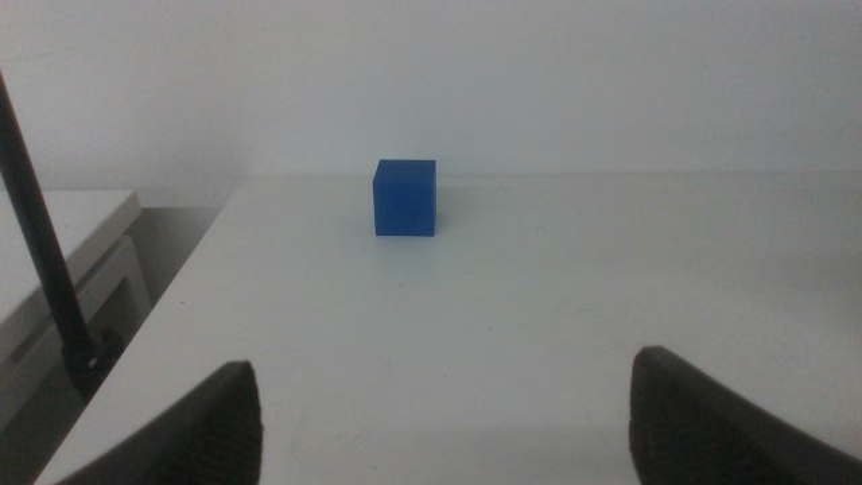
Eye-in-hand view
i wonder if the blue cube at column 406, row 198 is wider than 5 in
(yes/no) No
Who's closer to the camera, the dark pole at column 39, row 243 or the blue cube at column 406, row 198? In the comparison between the dark pole at column 39, row 243 and the blue cube at column 406, row 198, the closer to the camera is the dark pole.
